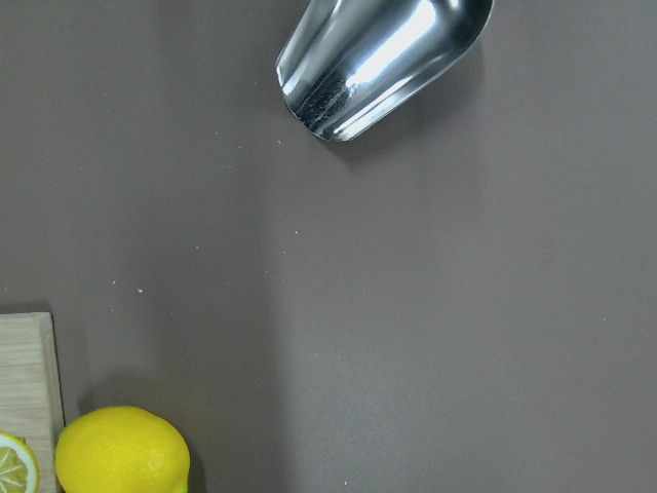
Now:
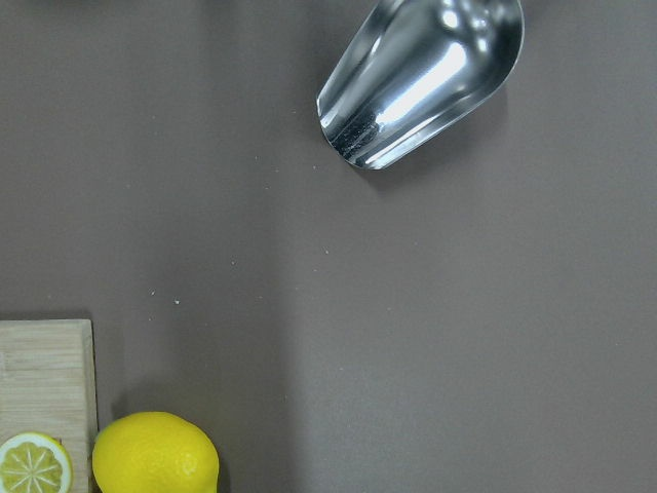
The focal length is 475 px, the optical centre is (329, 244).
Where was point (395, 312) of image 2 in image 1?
[371, 293]
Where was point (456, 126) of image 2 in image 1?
[430, 88]
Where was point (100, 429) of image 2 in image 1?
[64, 427]
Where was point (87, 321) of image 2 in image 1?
[46, 315]
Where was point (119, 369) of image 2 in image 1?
[83, 363]
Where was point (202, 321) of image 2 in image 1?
[168, 310]
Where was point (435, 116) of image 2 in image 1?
[406, 80]
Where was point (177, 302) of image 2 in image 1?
[140, 291]
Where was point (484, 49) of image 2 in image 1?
[455, 5]
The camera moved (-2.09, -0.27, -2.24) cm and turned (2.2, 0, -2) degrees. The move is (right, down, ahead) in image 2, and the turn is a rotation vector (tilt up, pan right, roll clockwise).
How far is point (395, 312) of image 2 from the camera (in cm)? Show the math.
Same point in image 1: (371, 293)
Lens distortion: small
Corrected for the turn = (371, 293) rotated by (-2.2, 0, 2) degrees = (369, 313)
Shift in x = 369 - 395 = -26 px
Pixels from centre = 369 - 329 = 40 px
Depth = (focal length * move right - pixels from centre * move ahead) / shift = (475 * (-2.09) - 40 * (-2.24)) / (-26) = (-992.75 - (-89.6)) / (-26) = -903.15 / (-26) = 34.7 cm
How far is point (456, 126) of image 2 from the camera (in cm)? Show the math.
Same point in image 1: (430, 88)
Lens distortion: small
Corrected for the turn = (430, 88) rotated by (-2.2, 0, 2) degrees = (434, 112)
Shift in x = 434 - 456 = -22 px
Pixels from centre = 434 - 329 = 105 px
Depth = (focal length * move right - pixels from centre * move ahead) / shift = (475 * (-2.09) - 105 * (-2.24)) / (-22) = (-992.75 - (-235.2)) / (-22) = -757.55 / (-22) = 34.4 cm
